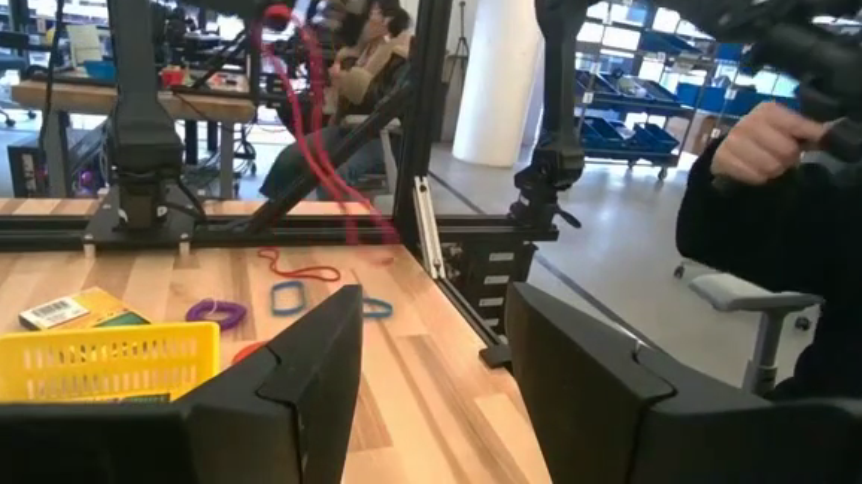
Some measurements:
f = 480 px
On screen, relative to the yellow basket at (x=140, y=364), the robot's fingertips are higher.
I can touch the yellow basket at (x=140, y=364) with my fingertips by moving 8.3 inches left, 7.1 inches down and 8.6 inches forward.
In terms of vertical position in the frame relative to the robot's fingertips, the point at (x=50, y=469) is further down.
